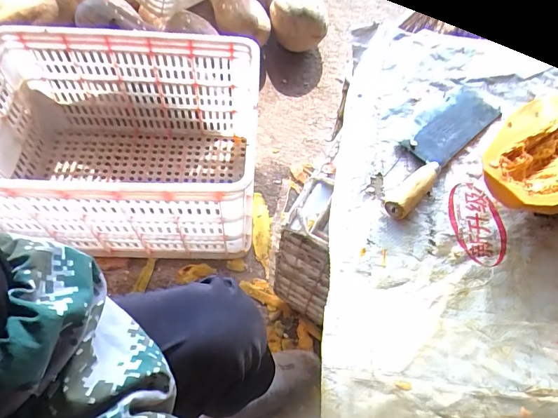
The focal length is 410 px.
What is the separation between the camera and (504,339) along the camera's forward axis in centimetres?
45.1

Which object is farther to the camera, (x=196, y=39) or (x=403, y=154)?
(x=196, y=39)

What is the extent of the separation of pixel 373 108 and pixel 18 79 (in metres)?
0.666

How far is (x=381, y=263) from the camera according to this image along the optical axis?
1.608 feet

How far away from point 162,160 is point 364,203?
560mm

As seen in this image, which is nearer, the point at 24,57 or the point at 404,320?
the point at 404,320

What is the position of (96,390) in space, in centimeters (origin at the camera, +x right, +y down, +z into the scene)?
(-12.6, 12.5, 28.2)

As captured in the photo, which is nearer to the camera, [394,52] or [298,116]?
[394,52]

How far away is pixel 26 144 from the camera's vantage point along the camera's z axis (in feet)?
2.758

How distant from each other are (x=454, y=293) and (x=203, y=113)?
672 millimetres

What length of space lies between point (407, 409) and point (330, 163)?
0.326 metres

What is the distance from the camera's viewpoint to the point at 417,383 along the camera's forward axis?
1.375 ft

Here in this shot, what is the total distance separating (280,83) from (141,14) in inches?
20.73

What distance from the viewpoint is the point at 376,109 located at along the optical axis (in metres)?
0.606

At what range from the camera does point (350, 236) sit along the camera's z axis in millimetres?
507

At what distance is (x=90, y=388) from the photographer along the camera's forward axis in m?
0.285

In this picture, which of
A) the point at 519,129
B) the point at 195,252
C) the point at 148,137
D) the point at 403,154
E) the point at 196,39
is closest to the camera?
the point at 519,129

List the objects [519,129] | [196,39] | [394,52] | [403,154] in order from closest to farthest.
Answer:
[519,129], [403,154], [394,52], [196,39]

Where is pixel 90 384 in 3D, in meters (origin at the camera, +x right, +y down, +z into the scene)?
(-0.134, 0.125, 0.290)

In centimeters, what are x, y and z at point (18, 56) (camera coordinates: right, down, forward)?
(-50.4, -29.5, 79.0)

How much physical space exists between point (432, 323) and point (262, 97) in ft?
2.515

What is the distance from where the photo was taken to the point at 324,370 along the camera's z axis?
1.382ft

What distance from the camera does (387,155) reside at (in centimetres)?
56.8
